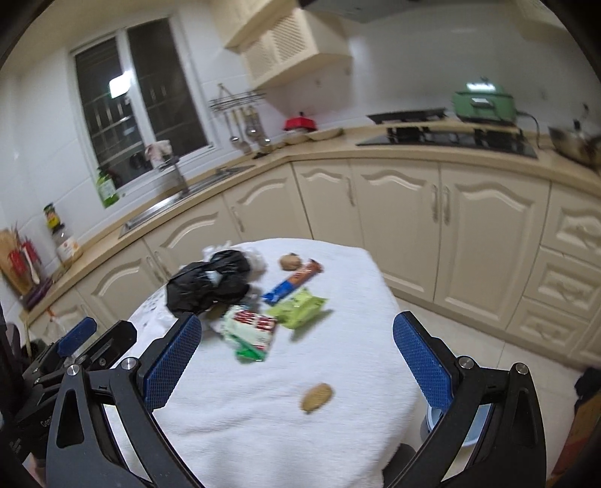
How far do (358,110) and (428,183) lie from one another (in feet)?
3.144

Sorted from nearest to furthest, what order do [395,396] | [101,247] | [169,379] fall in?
[169,379], [395,396], [101,247]

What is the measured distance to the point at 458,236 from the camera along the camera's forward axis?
740mm

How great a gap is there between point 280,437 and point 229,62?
2.146m

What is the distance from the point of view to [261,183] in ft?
4.003

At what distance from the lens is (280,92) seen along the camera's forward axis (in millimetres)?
1721

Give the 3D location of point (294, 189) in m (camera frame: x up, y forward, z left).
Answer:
(0.336, 1.356, 0.001)

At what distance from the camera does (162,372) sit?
68 millimetres

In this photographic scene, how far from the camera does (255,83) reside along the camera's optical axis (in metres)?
1.508

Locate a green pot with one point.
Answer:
(483, 103)

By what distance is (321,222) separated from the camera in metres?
1.403

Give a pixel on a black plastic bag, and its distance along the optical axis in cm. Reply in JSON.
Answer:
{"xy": [209, 285], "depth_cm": 32.8}

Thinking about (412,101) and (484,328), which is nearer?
(484,328)

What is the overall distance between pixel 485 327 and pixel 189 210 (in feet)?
5.087

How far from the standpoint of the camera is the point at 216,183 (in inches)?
44.47

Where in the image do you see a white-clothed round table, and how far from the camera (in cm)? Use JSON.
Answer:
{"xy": [338, 375], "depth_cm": 23.8}

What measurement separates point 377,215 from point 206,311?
0.892 meters

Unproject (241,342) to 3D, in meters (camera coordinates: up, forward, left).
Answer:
(-0.133, 0.294, 0.074)

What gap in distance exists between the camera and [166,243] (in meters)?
0.985

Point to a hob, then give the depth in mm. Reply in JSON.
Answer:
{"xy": [447, 139], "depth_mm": 681}

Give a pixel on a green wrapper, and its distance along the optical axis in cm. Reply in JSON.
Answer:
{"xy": [299, 308], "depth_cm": 31.9}

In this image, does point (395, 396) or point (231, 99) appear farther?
point (231, 99)
